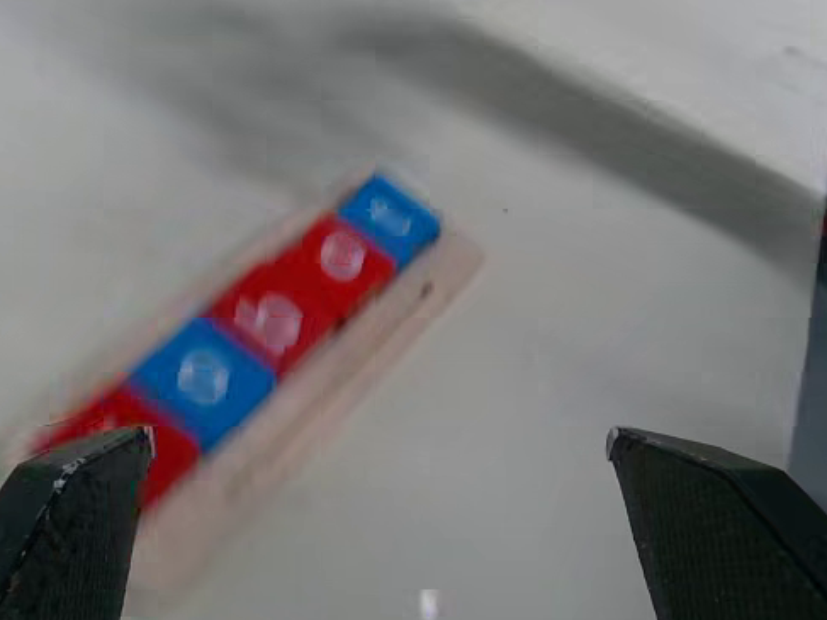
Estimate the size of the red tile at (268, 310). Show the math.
Actual span ≈ 3.1 cm
Edges: (239, 281), (309, 350)
Span in the image = √((309 - 239)² + (350 - 281)²) = 98 px
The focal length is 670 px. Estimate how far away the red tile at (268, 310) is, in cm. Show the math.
Distance from the camera = focal length × actual span / span in the image = 670 × 3.1 / 98 = 21.2 cm
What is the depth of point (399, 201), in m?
0.246
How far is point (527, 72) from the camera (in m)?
0.321
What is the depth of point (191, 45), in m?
0.264
